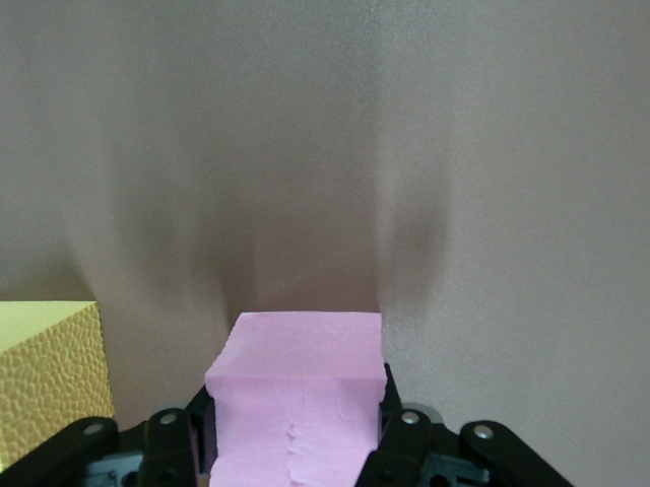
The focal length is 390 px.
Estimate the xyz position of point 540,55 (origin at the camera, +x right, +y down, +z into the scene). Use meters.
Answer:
(0.082, -0.075, 0.151)

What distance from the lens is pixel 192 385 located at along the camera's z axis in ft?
0.622

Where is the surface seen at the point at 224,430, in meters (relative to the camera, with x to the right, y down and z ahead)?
(-0.034, 0.060, 0.129)

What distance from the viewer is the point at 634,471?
186 mm

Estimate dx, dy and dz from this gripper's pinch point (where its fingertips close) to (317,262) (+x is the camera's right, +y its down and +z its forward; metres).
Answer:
(0.006, -0.056, 0.009)

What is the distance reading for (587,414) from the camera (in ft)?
0.595

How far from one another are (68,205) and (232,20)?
0.107 metres

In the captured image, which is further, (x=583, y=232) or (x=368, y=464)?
(x=583, y=232)

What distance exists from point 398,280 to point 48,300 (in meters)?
0.164

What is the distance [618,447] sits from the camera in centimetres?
18.4

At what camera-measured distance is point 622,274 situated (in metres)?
0.167

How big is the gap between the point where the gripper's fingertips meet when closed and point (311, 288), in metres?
0.046

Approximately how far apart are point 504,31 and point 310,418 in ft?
0.519

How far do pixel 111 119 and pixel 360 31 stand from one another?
0.357 feet

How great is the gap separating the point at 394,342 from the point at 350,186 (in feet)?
0.240

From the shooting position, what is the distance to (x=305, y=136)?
162 millimetres

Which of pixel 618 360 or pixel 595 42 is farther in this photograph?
pixel 618 360

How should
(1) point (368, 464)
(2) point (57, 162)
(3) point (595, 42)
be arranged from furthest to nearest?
1. (2) point (57, 162)
2. (3) point (595, 42)
3. (1) point (368, 464)

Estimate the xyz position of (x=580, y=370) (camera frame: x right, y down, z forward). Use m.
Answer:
(0.115, 0.056, 0.177)

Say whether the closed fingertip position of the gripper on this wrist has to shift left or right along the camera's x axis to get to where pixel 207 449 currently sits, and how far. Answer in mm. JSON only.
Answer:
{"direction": "left", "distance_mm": 28}

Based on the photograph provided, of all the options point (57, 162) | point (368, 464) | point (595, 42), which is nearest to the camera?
point (368, 464)

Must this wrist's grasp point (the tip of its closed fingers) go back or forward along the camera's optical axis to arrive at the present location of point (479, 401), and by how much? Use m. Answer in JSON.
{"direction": "forward", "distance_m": 0.019}

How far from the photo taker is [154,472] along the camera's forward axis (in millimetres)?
84

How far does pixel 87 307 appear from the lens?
0.178 metres

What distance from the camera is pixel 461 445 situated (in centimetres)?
10.9

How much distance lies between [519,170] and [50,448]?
0.181m

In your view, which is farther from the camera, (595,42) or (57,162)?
(57,162)
